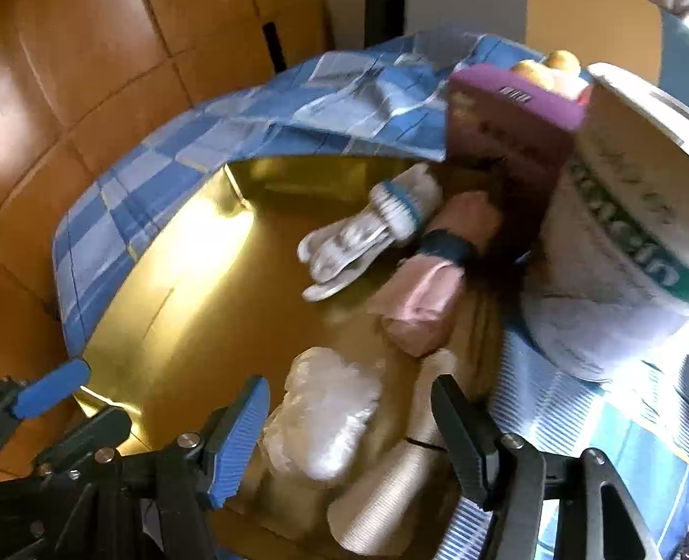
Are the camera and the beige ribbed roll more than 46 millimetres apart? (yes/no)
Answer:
yes
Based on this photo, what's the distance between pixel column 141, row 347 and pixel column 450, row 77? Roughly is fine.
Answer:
roughly 339 millimetres
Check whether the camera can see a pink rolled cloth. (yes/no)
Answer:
yes
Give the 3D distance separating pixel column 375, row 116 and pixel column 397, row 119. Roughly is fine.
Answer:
roughly 36 millimetres
